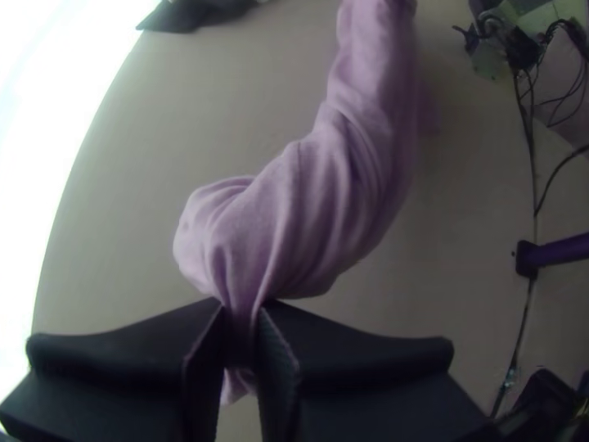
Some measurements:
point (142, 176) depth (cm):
36.3
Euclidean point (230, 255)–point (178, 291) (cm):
26.3
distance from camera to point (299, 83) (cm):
37.7
